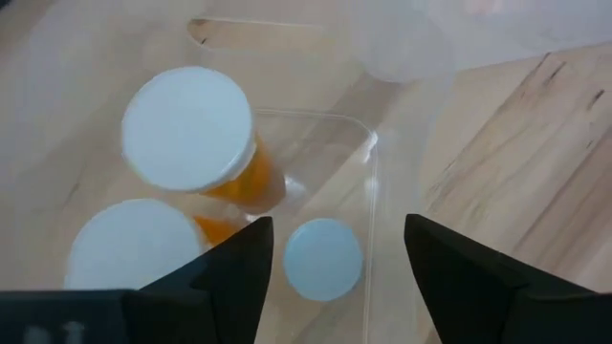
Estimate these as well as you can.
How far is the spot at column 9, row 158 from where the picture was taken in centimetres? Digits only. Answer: 17.7
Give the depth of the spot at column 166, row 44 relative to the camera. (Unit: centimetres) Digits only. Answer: 19.0
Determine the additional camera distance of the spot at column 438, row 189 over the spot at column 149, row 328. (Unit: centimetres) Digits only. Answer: 13.3
